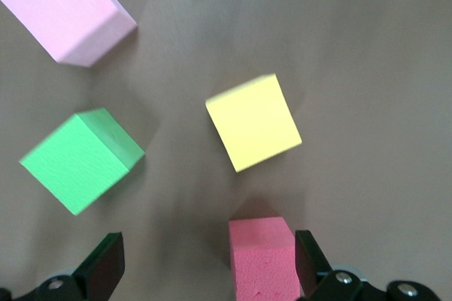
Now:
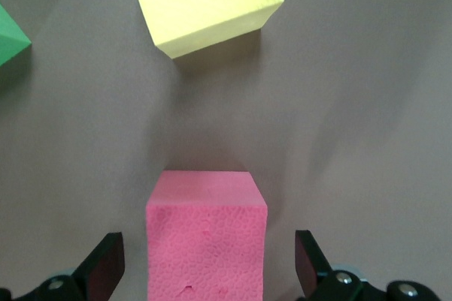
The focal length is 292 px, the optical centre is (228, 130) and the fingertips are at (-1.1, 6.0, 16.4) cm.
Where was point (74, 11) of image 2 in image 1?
[170, 133]
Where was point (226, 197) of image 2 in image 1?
[275, 240]
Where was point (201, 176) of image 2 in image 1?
[254, 223]
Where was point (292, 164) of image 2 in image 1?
[307, 208]
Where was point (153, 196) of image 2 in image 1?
[234, 244]
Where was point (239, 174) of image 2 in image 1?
[276, 219]
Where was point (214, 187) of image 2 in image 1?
[265, 232]
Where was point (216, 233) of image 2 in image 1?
[272, 262]
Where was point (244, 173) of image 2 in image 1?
[279, 218]
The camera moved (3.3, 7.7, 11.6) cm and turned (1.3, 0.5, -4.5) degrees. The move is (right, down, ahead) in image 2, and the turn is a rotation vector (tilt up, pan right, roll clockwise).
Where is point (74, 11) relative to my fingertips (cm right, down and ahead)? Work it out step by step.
Match in image 1: (170, 133)
Lens distortion: small
Corrected for the turn = (170, 133) rotated by (-1.3, -0.5, 4.5) degrees = (167, 135)
Parallax in y = 135 - 11 = 124 px
Pixels from centre = 135 - 130 = 5 px
Depth = (focal length * move down - pixels from centre * move ahead) / parallax = (292 * 7.7 - 5 * 11.6) / 124 = (2248.4 - 58) / 124 = 2190.4 / 124 = 17.7 cm
Right of the camera ~ -9.5 cm
Down from the camera ~ -7.3 cm
From the fingertips = (right, down, depth) - fingertips = (-9.5, -7.3, 17.7) - (-1.1, 6.0, 16.4) = (-8.4, -13.3, 1.3) cm
Between the fingers? no
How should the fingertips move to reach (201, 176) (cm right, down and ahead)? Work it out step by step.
Match in image 1: (254, 223)
Lens distortion: small
Corrected for the turn = (254, 223) rotated by (-1.3, -0.5, 4.5) degrees = (244, 232)
Parallax in y = 232 - 176 = 56 px
Pixels from centre = 232 - 130 = 102 px
Depth = (focal length * move down - pixels from centre * move ahead) / parallax = (292 * 7.7 - 102 * 11.6) / 56 = (2248.4 - 1183.2) / 56 = 1065.2 / 56 = 19.0 cm
Right of the camera = (x - centre x) * depth / focal length = (201 - 228) * 19.0 / 292 = -1.8 cm
Down from the camera = (y - centre y) * depth / focal length = (176 - 130) * 19.0 / 292 = 3.0 cm
From the fingertips = (right, down, depth) - fingertips = (-1.8, 3.0, 19.0) - (-1.1, 6.0, 16.4) = (-0.7, -3.0, 2.6) cm
Between the fingers? no
